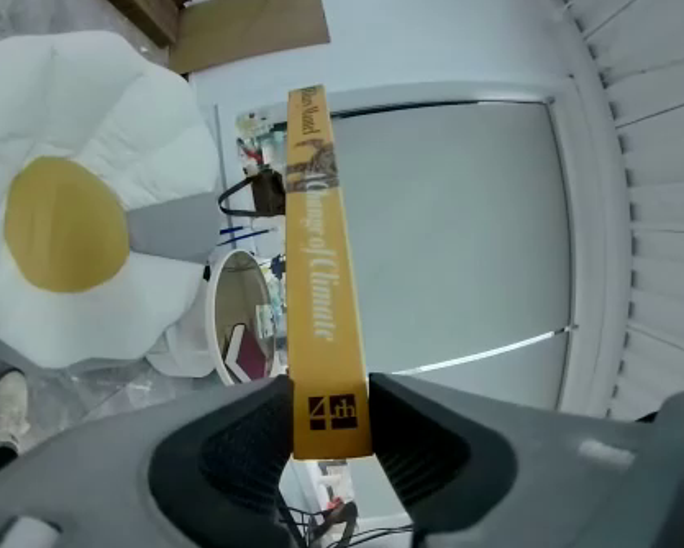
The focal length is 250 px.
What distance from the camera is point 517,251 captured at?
0.90 metres

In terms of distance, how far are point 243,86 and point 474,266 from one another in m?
1.12

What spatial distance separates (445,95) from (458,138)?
0.19 meters

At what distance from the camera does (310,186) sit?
0.396ft

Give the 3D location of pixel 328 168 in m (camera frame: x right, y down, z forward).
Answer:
(-0.007, -0.056, 0.123)

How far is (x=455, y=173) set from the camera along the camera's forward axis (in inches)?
34.82

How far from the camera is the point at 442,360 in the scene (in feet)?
3.08

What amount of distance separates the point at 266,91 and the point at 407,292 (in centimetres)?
91.9

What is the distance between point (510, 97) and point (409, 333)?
1103 mm

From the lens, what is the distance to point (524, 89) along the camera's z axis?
0.78 m

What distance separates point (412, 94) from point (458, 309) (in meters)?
0.89

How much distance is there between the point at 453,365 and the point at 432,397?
1027 millimetres

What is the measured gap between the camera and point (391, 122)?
862mm

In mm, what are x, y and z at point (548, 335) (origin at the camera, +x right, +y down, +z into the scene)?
(945, 295, 940)

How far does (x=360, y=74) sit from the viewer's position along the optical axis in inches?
30.24

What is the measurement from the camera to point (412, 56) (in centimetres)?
76.9

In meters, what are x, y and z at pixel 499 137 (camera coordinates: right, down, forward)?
(0.662, -0.564, 0.847)

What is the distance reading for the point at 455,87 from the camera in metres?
0.80
